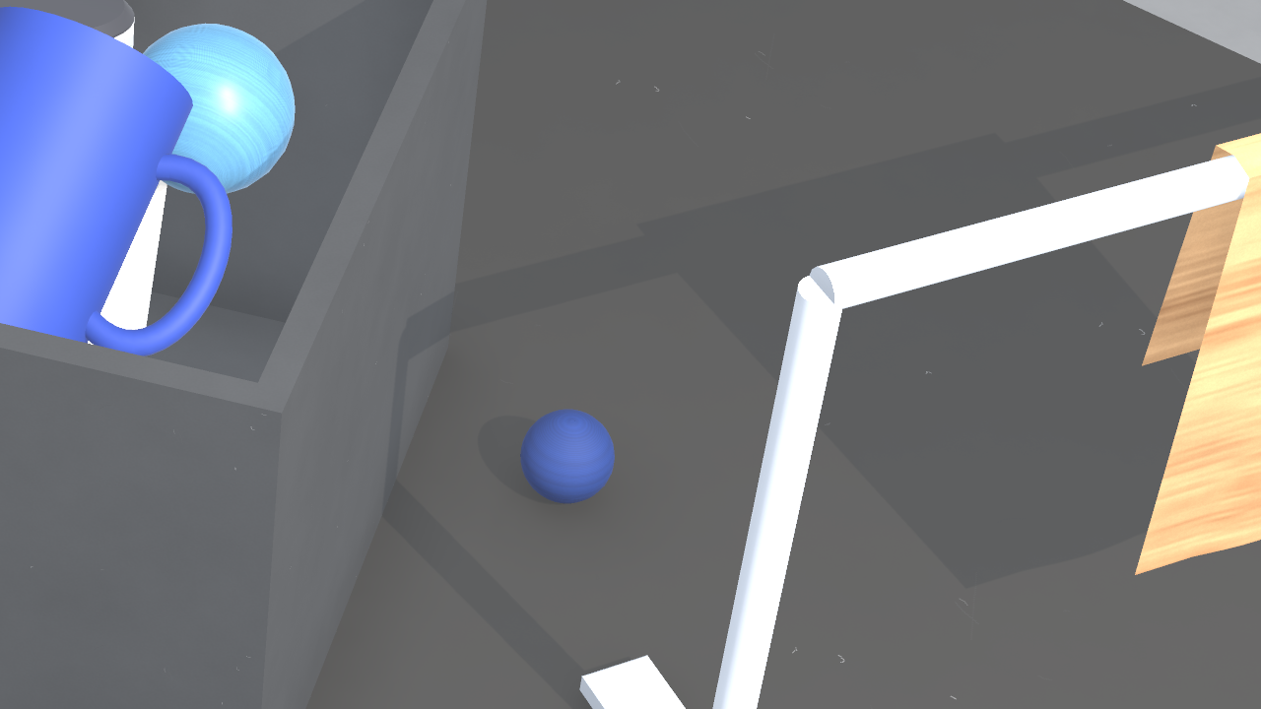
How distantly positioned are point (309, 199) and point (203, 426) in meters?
0.32

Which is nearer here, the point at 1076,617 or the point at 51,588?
the point at 51,588

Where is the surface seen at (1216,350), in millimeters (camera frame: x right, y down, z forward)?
(216, -2, 1202)

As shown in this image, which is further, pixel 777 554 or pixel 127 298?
pixel 127 298

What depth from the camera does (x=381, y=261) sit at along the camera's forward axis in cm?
121.5

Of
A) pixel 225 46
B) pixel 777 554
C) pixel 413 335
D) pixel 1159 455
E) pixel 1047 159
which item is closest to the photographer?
pixel 777 554

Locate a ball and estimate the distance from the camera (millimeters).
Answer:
(229, 101), 1239 millimeters

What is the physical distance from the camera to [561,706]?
1297 mm

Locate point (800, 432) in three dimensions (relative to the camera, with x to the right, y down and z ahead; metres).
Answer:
(0.058, 0.027, 1.115)

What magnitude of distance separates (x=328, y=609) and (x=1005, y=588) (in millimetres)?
294

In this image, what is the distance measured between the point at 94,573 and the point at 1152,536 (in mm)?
405

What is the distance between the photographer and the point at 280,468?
1102 millimetres

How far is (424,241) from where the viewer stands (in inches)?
51.52

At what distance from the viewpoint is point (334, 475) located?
1.22 metres

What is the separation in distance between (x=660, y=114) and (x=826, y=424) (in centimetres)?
22.8

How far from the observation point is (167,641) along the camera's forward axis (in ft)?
3.82

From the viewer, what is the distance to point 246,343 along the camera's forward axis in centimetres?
143.3

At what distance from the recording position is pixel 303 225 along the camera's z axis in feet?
4.62
